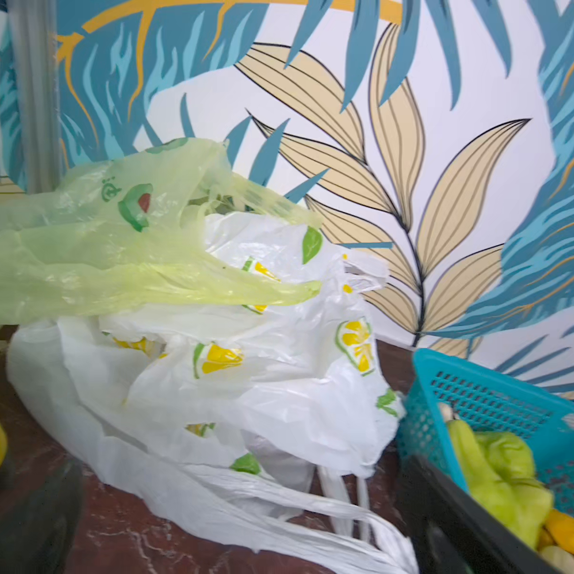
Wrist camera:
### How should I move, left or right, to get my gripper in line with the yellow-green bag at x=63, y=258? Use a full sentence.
To center on the yellow-green bag at x=63, y=258, the arm must translate left.

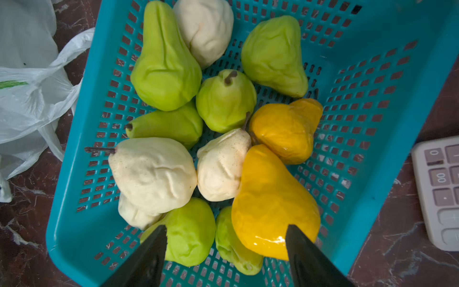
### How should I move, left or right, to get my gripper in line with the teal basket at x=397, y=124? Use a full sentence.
To center on the teal basket at x=397, y=124, the arm must translate right.

